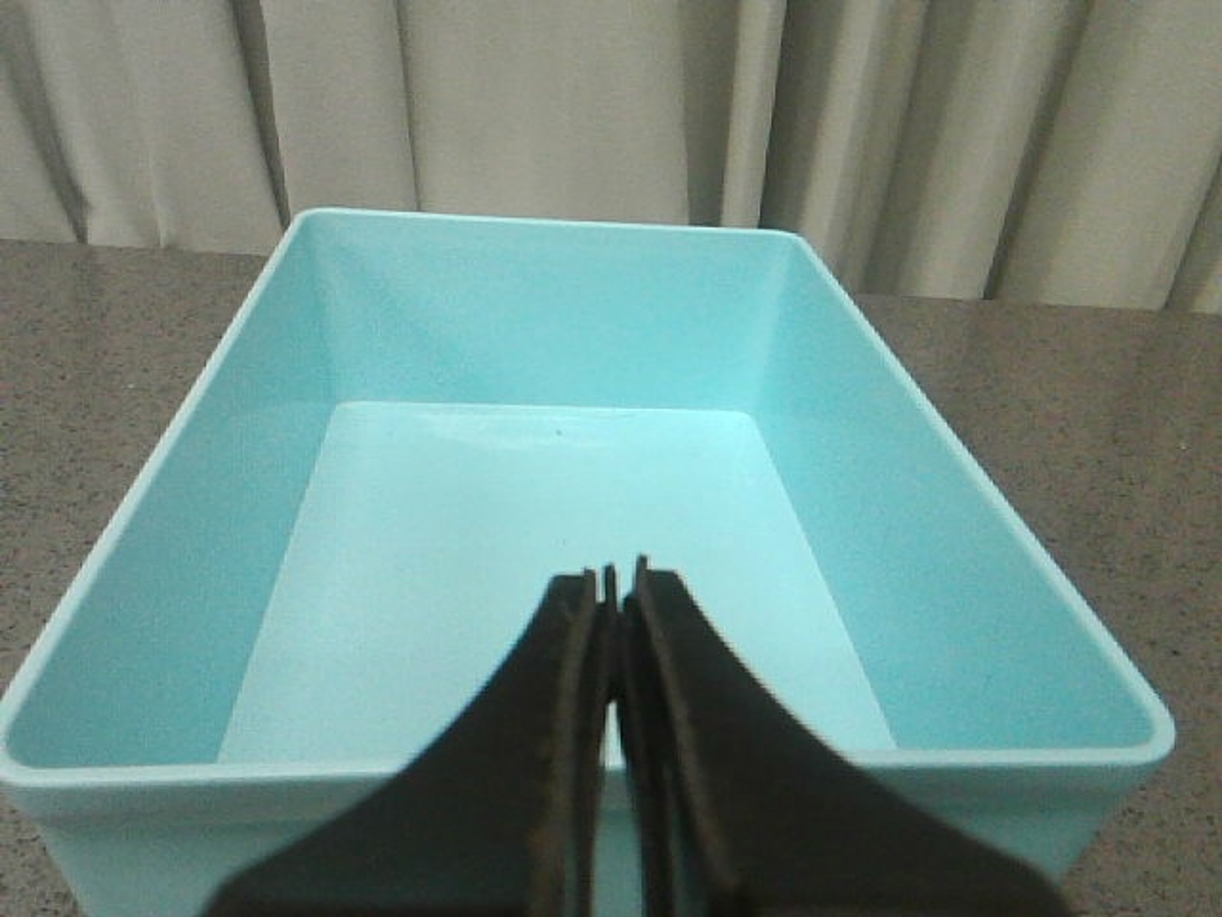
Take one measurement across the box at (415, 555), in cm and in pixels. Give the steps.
Physical size ≈ 23.2 cm
Edge pixels: (80, 571), (1024, 526)
Apparent size = √((1024 - 80)² + (571 - 526)²) = 945 px
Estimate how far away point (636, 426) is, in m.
0.48
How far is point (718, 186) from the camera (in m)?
0.65
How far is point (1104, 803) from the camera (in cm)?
20.0
